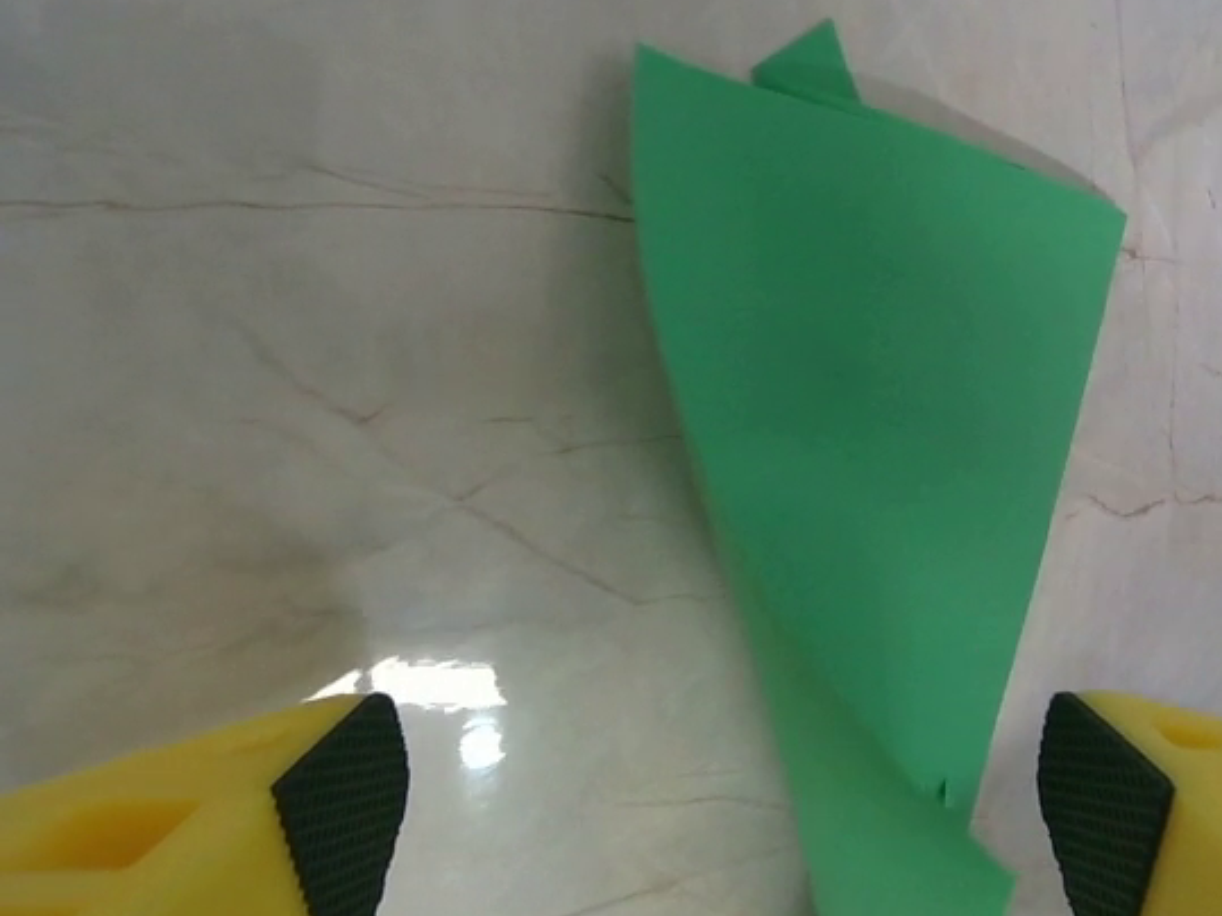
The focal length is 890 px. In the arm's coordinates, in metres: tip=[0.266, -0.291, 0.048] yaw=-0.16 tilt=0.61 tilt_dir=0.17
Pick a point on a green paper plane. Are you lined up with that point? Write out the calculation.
Green paper plane: at (873, 490)
Going straight down, the gripper lands at: (590, 617)
Error right in the image ≈ 0.047 m
Error up in the image ≈ 0.009 m
Image right, in the arm's axes = (cos(yaw), sin(yaw)) = (cos(-0.16), sin(-0.16)) = (0.987, -0.159)
Image up, in the arm's axes = (-sin(yaw), cos(yaw)) = (0.159, 0.987)
Move = error right · image right + error up · image up = 0.047 · (0.987, -0.159) + 0.009 · (0.159, 0.987) = (0.048, 0.001) m
Goal = tip + move = (0.266, -0.291) + (0.048, 0.001) = (0.314, -0.290) m
Length of the move = √(0.048² + 0.001²) = 0.048 m
Lined up (within 0.02 m)? 0.048 ≥ 0.02, so no
